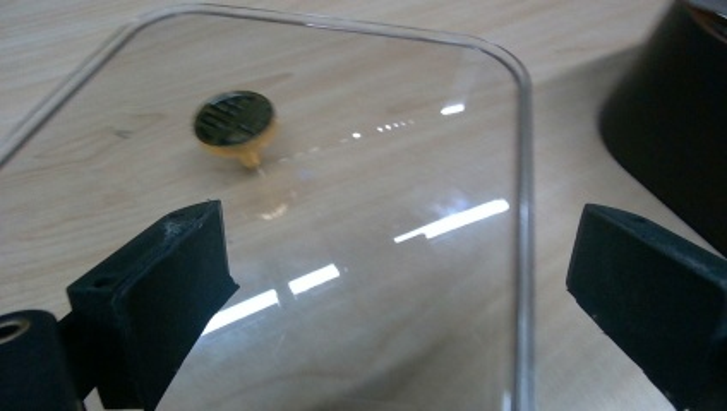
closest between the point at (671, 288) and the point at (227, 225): The point at (671, 288)
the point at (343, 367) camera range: 0.128 m
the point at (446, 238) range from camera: 0.154 m
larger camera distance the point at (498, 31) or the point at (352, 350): The point at (498, 31)
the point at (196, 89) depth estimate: 0.208 m
